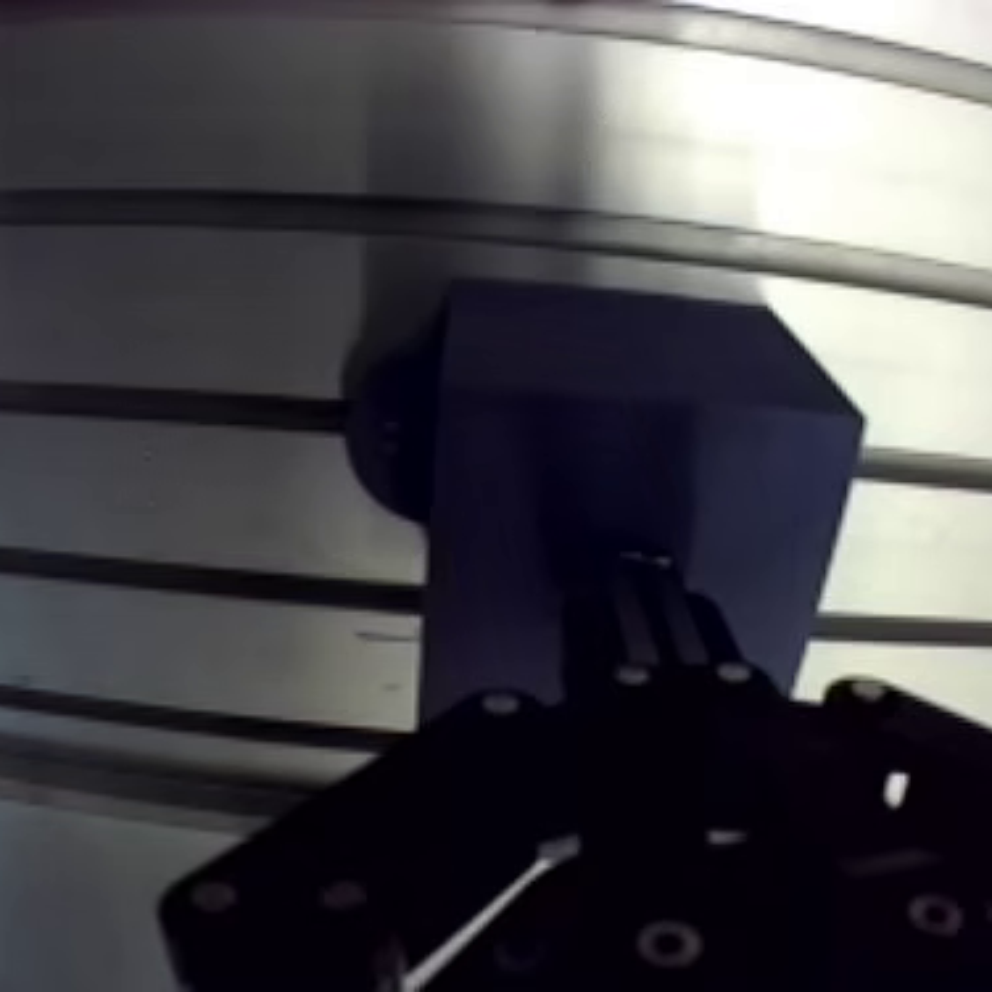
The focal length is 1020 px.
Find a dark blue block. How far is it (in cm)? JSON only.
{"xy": [650, 428], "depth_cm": 16.7}
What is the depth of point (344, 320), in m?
0.232
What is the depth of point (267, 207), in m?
0.226
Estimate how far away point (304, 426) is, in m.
0.247
